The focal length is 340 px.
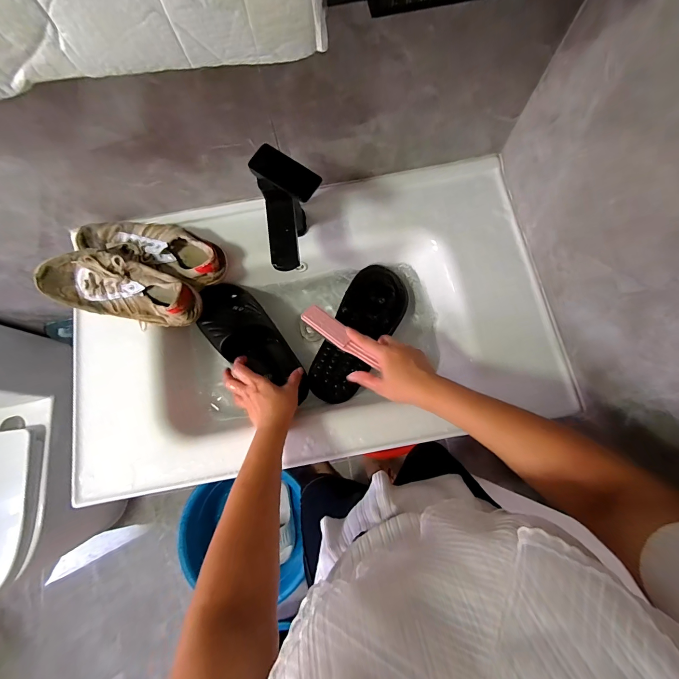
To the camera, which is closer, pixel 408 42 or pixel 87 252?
pixel 408 42

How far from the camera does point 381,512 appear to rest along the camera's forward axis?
430mm

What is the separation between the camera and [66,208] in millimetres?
566

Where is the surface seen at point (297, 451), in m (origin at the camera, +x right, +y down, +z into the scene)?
(-0.066, 0.175, 0.527)

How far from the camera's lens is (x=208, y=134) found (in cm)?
48.1

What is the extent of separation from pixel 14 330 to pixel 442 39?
47.01 inches

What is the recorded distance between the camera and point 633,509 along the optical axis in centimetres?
29.0

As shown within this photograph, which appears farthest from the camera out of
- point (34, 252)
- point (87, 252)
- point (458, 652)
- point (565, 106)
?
point (34, 252)

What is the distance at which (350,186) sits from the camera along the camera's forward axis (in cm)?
61.6

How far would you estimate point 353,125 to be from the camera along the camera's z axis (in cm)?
50.6

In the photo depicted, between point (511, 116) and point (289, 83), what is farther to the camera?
point (511, 116)

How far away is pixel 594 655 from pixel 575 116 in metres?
0.565

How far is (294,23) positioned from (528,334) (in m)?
0.522

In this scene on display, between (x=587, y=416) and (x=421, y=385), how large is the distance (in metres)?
0.284

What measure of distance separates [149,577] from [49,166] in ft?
4.728

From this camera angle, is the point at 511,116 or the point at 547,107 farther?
the point at 511,116

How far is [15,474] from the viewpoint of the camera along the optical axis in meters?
1.195

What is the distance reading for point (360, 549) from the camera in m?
0.344

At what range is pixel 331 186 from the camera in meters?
0.615

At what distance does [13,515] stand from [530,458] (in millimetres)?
1647

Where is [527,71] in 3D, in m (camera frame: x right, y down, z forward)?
(0.274, -0.390, 0.488)

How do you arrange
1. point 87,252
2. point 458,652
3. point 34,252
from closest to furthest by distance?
1. point 458,652
2. point 87,252
3. point 34,252

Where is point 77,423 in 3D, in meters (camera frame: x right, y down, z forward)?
(-0.431, 0.137, 0.551)
